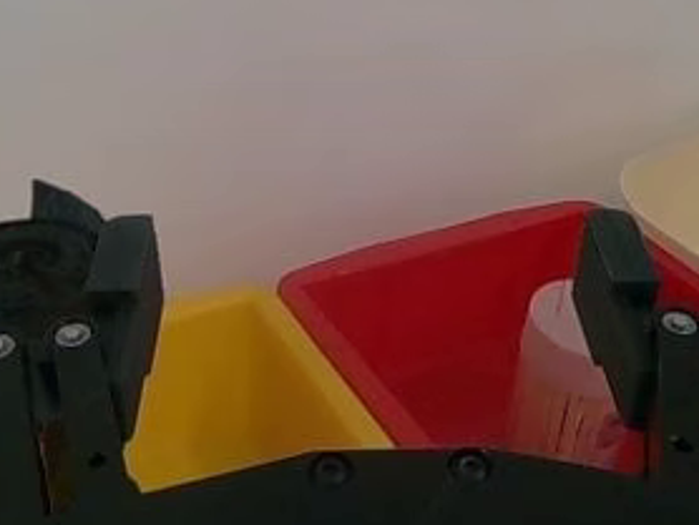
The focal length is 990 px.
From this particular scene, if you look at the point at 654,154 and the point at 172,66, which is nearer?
the point at 172,66

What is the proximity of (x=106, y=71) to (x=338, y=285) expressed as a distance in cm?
14.4

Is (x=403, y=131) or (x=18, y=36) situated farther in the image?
(x=403, y=131)

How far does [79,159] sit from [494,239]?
210 millimetres

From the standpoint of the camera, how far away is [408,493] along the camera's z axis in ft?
0.386

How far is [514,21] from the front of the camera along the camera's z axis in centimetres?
52.2

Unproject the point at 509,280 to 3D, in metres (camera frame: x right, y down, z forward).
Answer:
(0.085, 0.008, 0.530)

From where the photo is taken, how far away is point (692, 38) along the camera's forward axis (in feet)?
1.949

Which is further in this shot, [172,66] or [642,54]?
[642,54]

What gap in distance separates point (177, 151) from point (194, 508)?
368 mm

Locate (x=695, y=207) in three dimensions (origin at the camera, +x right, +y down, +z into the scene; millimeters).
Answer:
(219, -36, 625)

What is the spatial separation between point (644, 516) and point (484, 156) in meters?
0.463

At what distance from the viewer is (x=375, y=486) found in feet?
0.389

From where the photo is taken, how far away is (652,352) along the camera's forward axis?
0.493 feet

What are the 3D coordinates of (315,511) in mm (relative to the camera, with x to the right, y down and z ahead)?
(-4, 28, 116)

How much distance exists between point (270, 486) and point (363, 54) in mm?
392

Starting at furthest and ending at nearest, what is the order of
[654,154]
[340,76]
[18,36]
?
1. [654,154]
2. [340,76]
3. [18,36]

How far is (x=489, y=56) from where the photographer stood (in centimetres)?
52.7

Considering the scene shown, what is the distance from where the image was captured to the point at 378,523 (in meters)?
0.114

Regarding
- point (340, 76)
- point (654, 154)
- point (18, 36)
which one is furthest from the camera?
point (654, 154)

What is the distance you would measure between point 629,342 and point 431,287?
34.8 centimetres

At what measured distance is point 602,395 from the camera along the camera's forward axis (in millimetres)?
418

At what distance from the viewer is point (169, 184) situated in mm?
478
